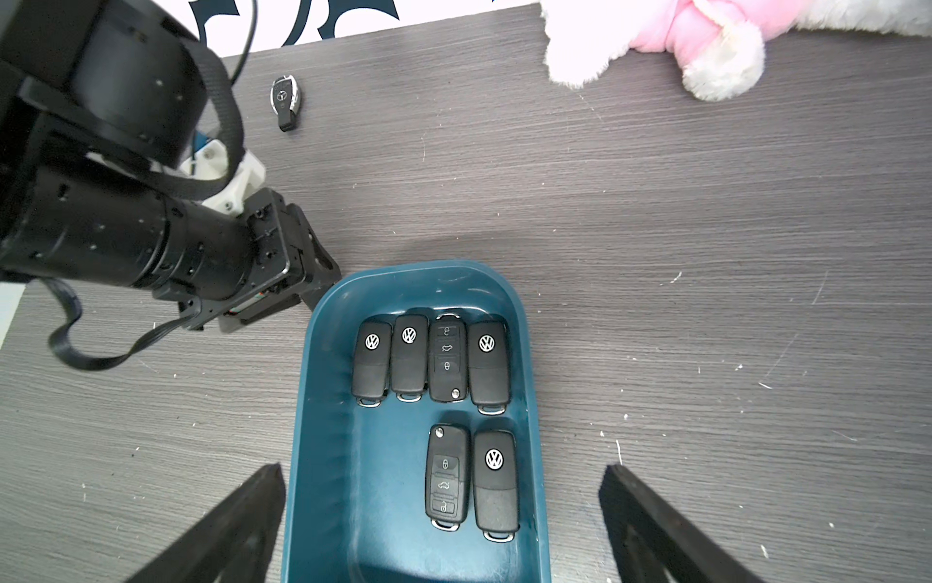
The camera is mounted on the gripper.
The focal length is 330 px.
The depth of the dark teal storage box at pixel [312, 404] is 25 cm.
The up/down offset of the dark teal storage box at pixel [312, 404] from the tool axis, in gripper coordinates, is 9 cm down.
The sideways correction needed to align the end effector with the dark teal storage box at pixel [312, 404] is 11 cm left.
